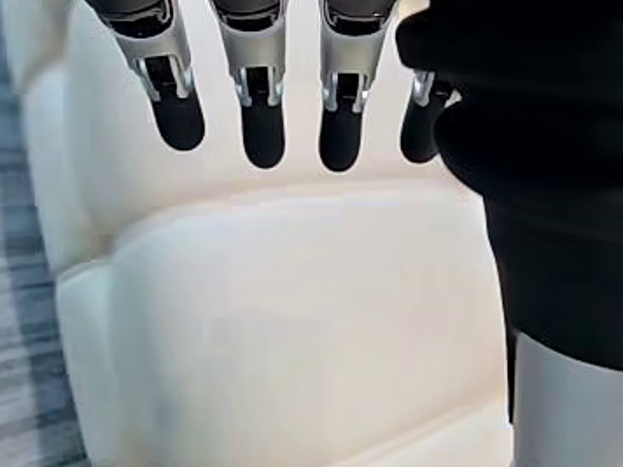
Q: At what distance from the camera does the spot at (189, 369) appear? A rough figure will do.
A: 0.34 metres
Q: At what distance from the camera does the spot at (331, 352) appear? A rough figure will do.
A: 0.32 metres
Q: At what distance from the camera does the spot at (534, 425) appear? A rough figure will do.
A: 0.07 metres
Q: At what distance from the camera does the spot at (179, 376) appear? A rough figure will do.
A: 0.35 metres
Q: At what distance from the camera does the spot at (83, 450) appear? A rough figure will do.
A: 0.57 metres
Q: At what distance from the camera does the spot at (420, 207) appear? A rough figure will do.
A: 0.38 metres
